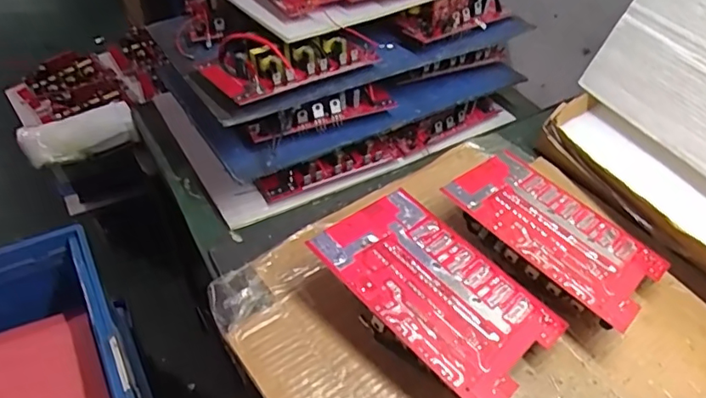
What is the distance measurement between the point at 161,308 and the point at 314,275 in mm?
873

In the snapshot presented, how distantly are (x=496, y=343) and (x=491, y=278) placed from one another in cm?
6.5

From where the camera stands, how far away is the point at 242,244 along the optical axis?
524 mm

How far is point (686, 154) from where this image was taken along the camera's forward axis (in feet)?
1.776

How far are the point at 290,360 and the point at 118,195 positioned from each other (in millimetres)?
949

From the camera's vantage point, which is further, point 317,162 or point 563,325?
point 317,162

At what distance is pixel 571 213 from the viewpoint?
1.738 feet

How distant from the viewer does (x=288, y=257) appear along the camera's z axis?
515 mm

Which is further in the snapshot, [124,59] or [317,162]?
[124,59]

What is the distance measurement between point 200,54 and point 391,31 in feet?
0.826

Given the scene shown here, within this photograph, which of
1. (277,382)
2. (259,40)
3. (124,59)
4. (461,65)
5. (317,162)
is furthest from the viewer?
(124,59)

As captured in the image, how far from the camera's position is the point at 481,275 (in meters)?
0.474

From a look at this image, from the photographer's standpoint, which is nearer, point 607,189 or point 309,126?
point 607,189

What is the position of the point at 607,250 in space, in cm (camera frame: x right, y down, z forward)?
(24.1, 4.9, 50.2)

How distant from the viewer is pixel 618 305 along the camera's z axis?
1.471ft

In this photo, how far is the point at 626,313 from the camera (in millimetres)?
447

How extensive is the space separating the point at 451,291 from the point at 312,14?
14.95 inches

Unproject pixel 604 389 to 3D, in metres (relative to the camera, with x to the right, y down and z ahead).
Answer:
(0.209, 0.159, 0.439)

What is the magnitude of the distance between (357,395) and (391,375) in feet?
0.108

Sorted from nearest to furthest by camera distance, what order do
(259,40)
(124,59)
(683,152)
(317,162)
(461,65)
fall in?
(683,152)
(259,40)
(317,162)
(461,65)
(124,59)

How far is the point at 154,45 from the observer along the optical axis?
4.093 ft

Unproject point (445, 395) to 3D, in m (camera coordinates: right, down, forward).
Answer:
(0.075, 0.157, 0.429)

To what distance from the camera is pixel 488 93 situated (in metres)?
0.801
